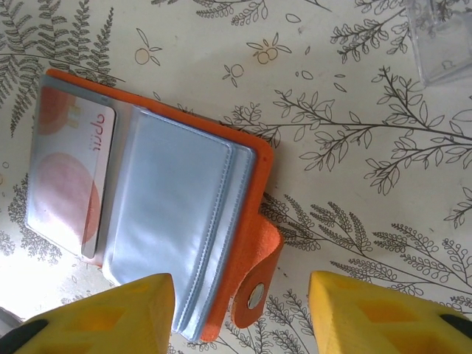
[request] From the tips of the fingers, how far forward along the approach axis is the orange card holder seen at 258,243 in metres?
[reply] 0.031 metres
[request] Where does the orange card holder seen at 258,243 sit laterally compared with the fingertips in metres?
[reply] Right by 0.008 metres
